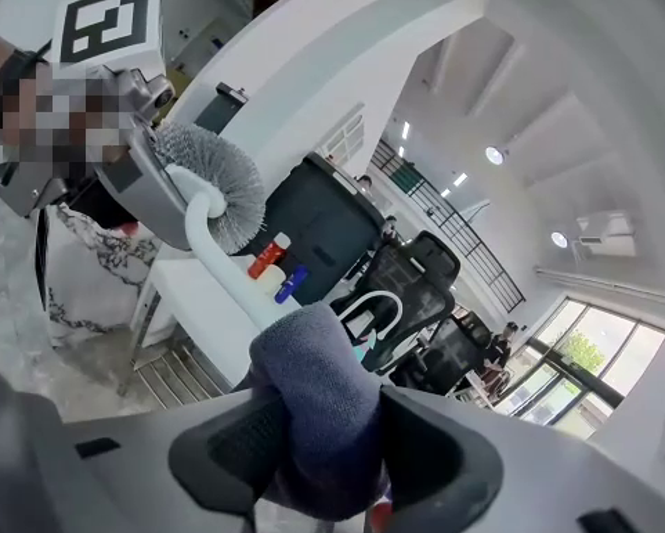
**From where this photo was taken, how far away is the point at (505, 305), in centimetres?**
460.1

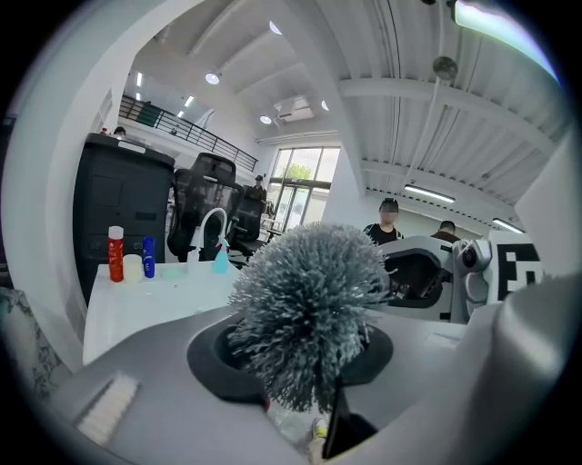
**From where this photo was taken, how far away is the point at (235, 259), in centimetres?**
163.0

